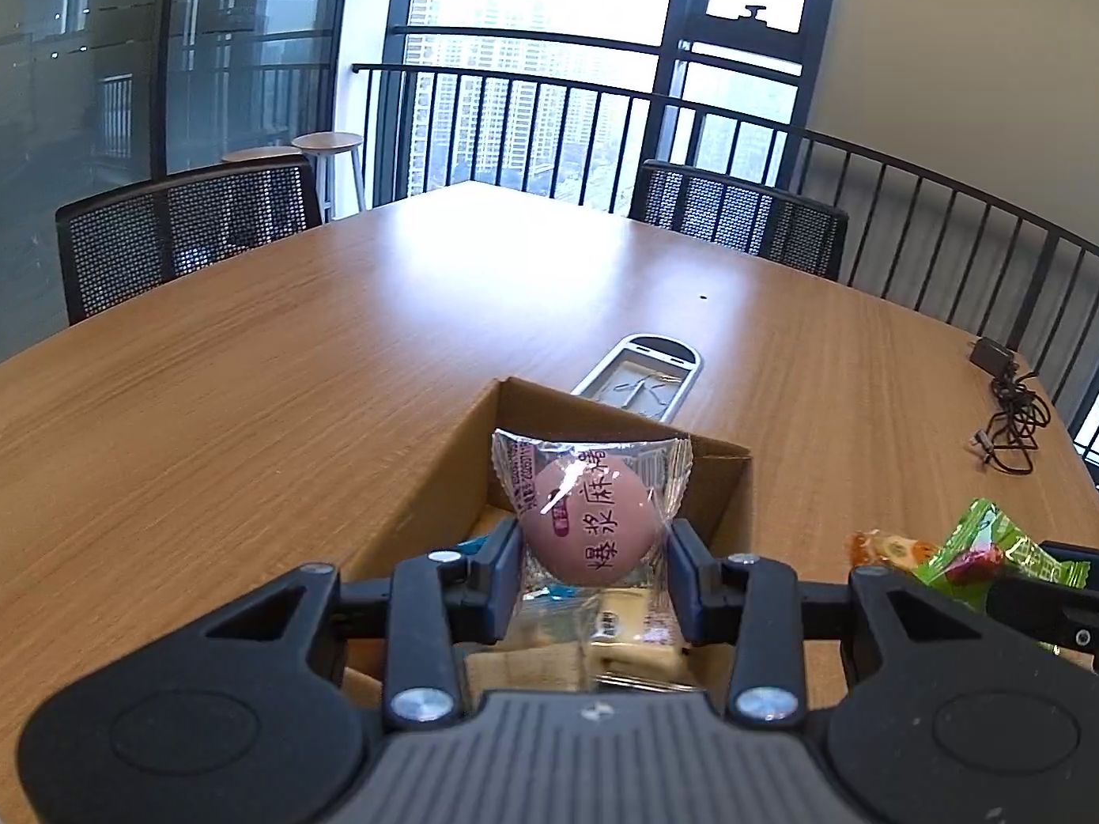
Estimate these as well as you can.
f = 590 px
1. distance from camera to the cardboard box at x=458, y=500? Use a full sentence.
The distance from the camera to the cardboard box at x=458, y=500 is 12.3 in.
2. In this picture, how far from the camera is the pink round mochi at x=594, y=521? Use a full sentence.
The pink round mochi at x=594, y=521 is at a depth of 5.6 in.
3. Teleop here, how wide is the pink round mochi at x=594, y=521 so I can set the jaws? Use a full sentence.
Side to side, the width of the pink round mochi at x=594, y=521 is about 1.3 in.
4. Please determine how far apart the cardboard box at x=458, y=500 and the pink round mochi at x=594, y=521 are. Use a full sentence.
The 3D distance between the cardboard box at x=458, y=500 and the pink round mochi at x=594, y=521 comes to 7.4 in.
